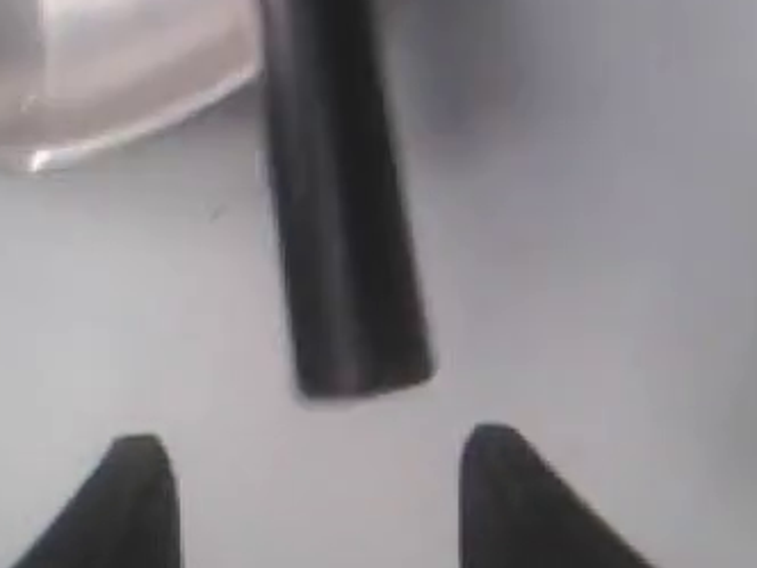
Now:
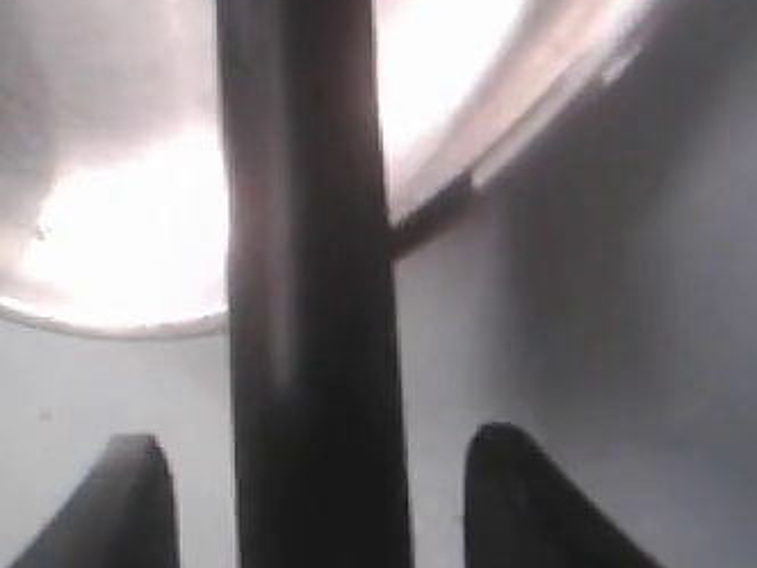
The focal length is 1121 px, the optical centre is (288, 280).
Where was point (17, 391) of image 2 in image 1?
out of view
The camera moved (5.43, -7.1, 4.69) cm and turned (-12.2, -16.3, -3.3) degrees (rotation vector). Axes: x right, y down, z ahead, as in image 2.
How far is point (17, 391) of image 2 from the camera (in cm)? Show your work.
Match in image 1: out of view, so can't triangulate
Estimated depth ≈ 20.8 cm
